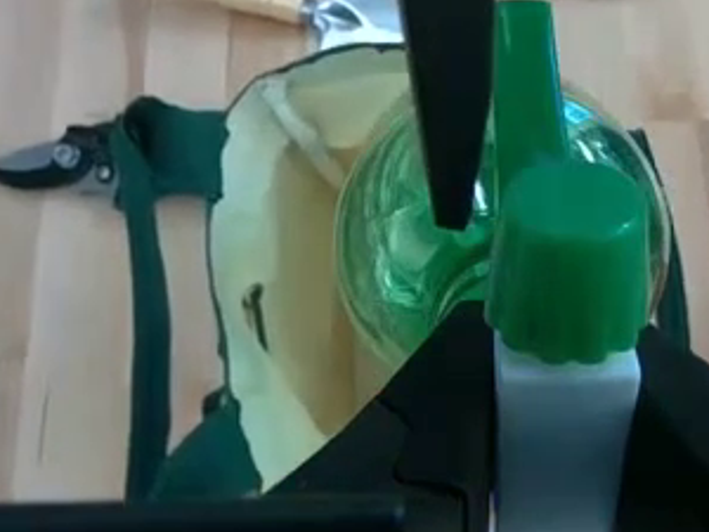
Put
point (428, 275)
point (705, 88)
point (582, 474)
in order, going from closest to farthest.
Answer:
point (582, 474) < point (428, 275) < point (705, 88)

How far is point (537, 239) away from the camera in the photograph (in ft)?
0.232

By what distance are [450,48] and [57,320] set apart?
35.9 centimetres

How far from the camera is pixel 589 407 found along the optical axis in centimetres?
7.7

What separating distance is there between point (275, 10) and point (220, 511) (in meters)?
0.412

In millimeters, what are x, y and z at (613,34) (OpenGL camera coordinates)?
(144, 129, -405)

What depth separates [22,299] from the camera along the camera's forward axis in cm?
40.8

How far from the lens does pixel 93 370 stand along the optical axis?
1.299 feet

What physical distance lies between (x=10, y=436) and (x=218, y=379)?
98mm

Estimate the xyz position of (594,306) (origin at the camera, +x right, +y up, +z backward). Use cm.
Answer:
(2.3, -0.4, -7.2)

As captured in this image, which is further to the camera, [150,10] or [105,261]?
[150,10]

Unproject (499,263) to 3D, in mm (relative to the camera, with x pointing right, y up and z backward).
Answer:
(15, 0, -76)

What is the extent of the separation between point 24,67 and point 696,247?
37.0 centimetres

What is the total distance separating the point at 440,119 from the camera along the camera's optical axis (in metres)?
0.084

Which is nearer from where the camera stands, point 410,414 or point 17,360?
point 410,414

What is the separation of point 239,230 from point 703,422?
20.4cm

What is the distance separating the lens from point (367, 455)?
0.217 ft

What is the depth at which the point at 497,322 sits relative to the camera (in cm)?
8.0

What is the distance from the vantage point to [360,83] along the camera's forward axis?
23.7cm

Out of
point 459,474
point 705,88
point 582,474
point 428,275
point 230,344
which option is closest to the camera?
point 459,474

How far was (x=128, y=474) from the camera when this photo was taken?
37.8 cm

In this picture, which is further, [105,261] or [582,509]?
[105,261]

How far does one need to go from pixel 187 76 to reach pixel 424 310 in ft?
1.099
